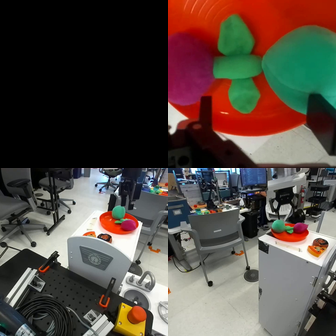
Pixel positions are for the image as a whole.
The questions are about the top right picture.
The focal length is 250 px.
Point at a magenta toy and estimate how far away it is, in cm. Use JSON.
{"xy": [179, 68], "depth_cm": 19.6}
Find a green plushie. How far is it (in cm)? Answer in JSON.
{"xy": [312, 64], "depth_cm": 15.8}
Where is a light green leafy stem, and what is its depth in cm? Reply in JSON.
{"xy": [237, 66], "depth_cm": 20.8}
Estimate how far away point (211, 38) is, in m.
0.22
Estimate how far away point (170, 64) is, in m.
0.20
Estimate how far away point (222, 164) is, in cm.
8.8
